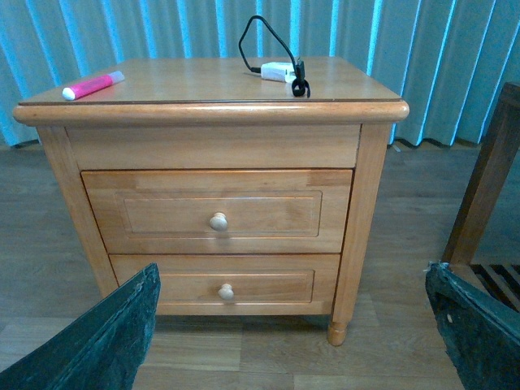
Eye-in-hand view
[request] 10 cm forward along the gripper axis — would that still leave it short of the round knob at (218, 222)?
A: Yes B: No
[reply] A
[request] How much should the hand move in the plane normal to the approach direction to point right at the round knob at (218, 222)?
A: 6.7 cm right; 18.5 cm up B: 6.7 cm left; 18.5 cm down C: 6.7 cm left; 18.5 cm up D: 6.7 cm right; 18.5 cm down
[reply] B
